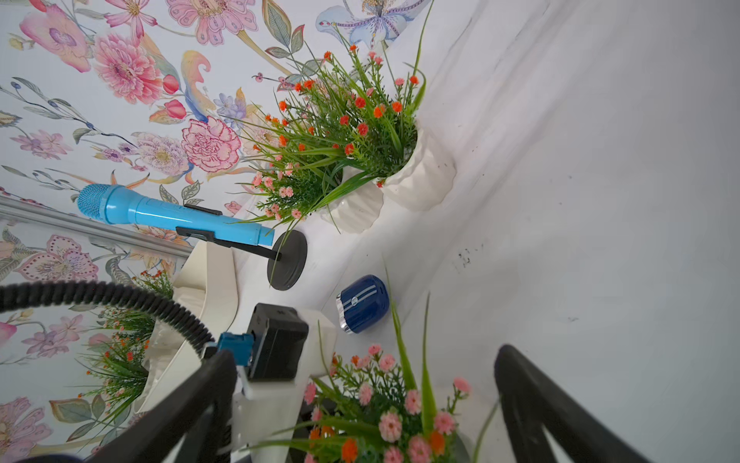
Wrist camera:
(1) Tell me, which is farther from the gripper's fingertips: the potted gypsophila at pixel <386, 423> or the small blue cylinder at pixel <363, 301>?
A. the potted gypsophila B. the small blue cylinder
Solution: B
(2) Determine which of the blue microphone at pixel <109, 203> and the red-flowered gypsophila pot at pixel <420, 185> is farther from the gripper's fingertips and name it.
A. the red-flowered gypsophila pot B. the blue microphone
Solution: B
